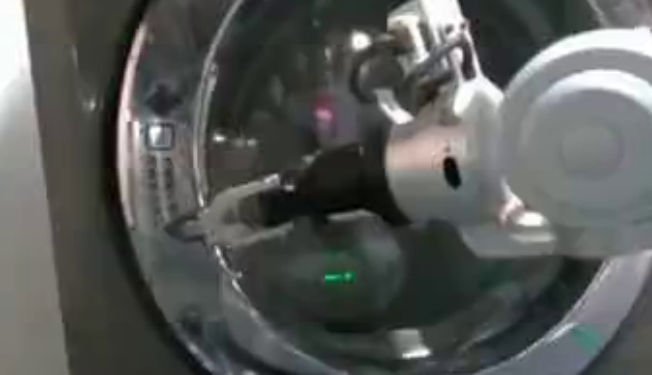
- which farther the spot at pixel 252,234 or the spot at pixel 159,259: The spot at pixel 159,259
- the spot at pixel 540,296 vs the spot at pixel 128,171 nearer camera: The spot at pixel 128,171
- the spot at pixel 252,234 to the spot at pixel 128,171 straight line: 149 mm
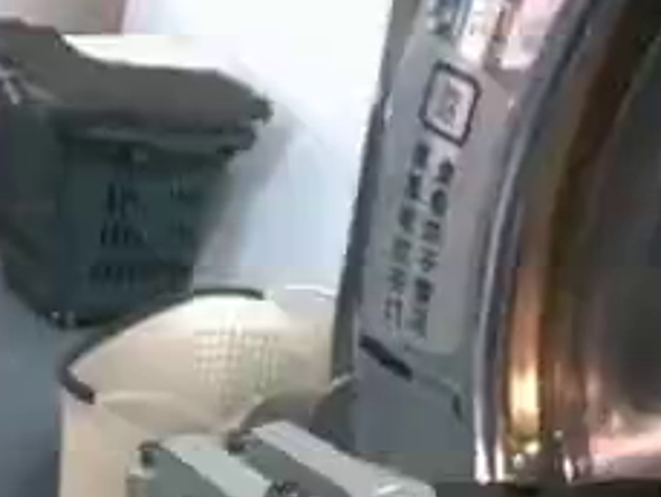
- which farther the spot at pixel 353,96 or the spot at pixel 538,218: The spot at pixel 353,96
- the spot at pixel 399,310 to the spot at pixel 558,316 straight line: 53 mm
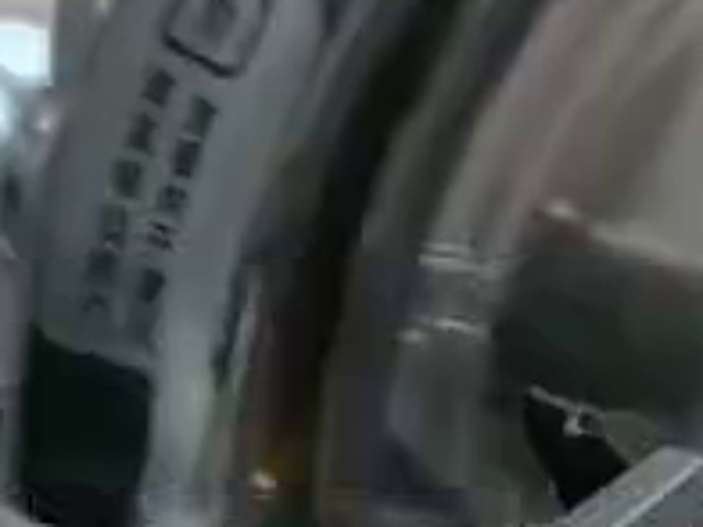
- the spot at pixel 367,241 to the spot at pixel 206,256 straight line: 26 mm
